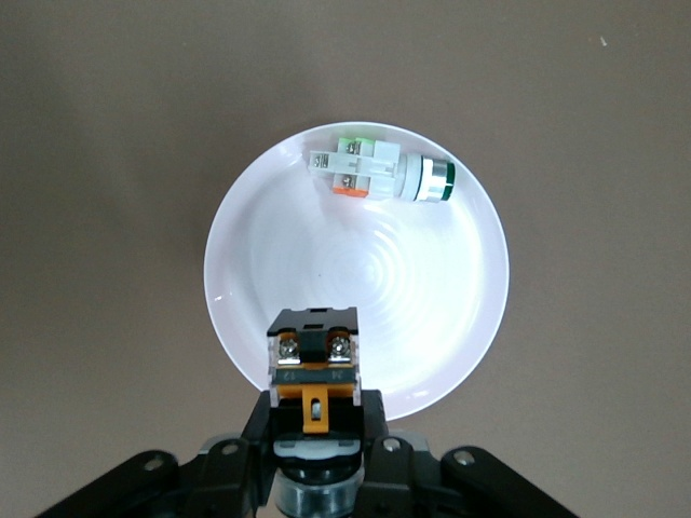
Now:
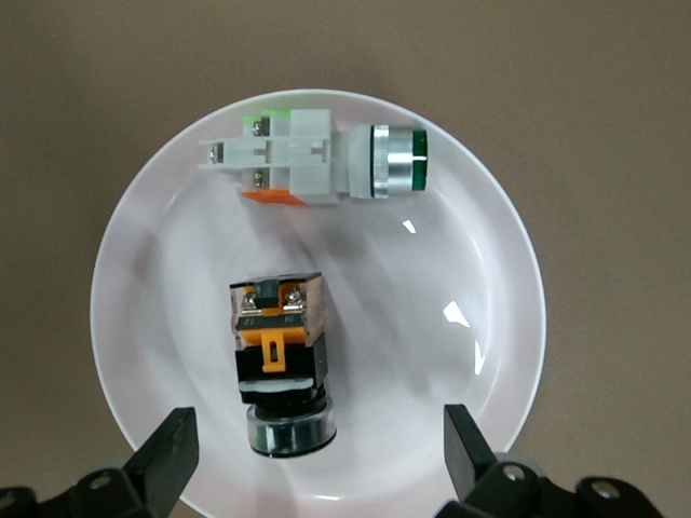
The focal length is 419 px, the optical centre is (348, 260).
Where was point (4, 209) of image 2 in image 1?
[129, 169]
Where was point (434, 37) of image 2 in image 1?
[462, 97]
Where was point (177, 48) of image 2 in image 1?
[281, 70]
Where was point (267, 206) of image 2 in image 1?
[334, 195]
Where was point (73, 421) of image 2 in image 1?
[168, 332]
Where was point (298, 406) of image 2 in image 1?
moved
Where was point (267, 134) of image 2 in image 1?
[358, 153]
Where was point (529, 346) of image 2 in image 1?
[495, 306]
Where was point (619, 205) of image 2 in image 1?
[558, 224]
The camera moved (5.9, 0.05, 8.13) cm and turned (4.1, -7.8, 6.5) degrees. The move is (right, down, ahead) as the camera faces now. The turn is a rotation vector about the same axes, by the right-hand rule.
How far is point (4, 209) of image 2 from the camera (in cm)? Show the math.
In image 1: (129, 169)
Lens distortion: small
Corrected for the turn = (129, 169) rotated by (-4.1, 7.8, -6.5) degrees = (192, 225)
Parallax in x = 192 - 4 = 188 px
Pixels from centre = 192 - 348 = -156 px
Depth = (focal length × move right - pixels from centre × move ahead) / parallax = (419 × 5.9 - (-156) × 8.13) / 188 = (2472.1 - (-1268.28)) / 188 = 3740.38 / 188 = 19.9 cm
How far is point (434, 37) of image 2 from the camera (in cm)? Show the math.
In image 1: (462, 97)
Lens distortion: small
Corrected for the turn = (462, 97) rotated by (-4.1, 7.8, -6.5) degrees = (504, 109)
Parallax in y = 109 - 37 = 72 px
Pixels from centre = 109 - 260 = -151 px
Depth = (focal length × move down - pixels from centre × move ahead) / parallax = (419 × 0.05 - (-151) × 8.13) / 72 = (20.95 - (-1227.63)) / 72 = 1248.58 / 72 = 17.3 cm
